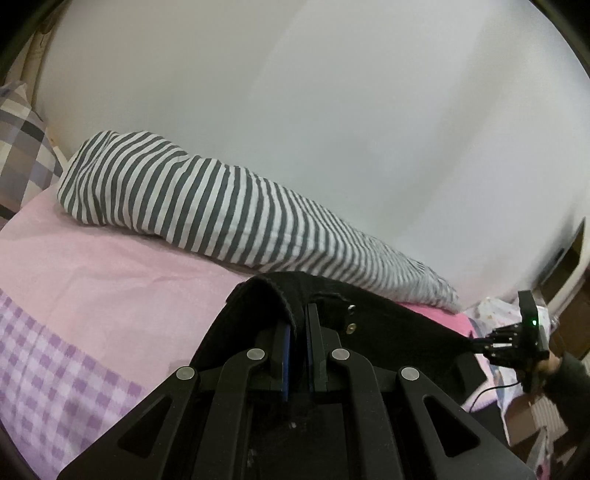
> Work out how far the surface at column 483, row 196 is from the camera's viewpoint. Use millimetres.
475 mm
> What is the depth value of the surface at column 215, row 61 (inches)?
11 in
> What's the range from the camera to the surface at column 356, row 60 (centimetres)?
29 cm
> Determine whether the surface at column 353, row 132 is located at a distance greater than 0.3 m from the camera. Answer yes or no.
yes
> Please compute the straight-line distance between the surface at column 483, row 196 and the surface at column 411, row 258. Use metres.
0.31 m
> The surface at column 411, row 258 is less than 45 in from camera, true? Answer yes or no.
yes
